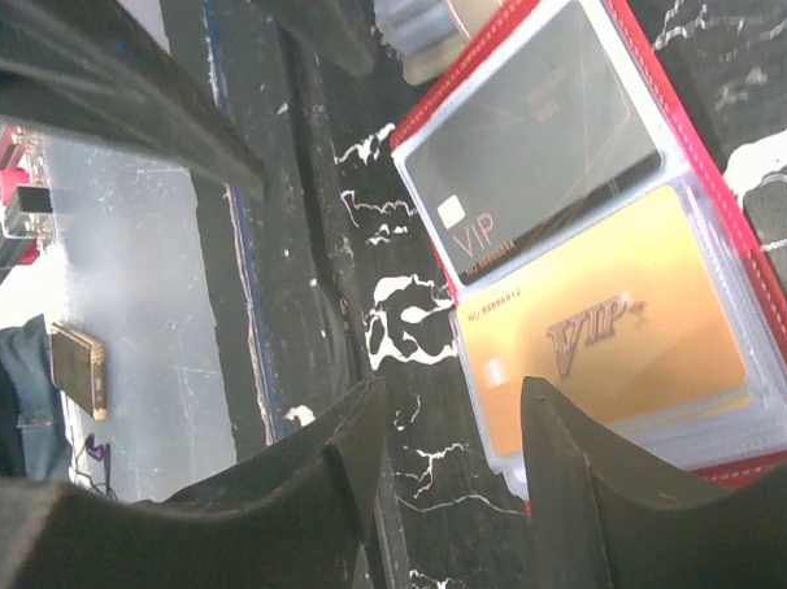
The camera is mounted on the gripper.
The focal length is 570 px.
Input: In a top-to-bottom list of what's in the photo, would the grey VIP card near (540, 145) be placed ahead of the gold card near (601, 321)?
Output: Yes
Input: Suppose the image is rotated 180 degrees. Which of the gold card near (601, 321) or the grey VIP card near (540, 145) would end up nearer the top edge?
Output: The gold card
